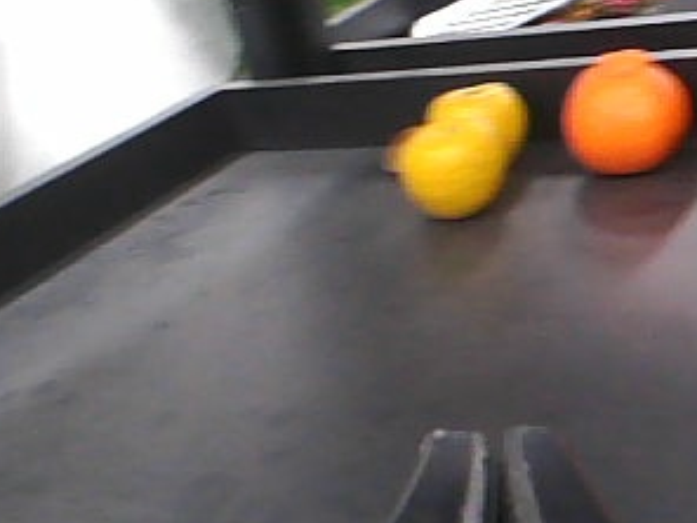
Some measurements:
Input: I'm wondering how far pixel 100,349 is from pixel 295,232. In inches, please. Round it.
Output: 8 in
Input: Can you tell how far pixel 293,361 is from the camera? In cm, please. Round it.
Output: 77 cm
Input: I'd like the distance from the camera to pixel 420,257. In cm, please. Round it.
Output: 88 cm
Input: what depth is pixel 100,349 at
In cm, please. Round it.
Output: 87 cm
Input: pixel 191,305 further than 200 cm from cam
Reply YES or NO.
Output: NO
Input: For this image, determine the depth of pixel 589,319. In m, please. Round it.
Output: 0.72 m
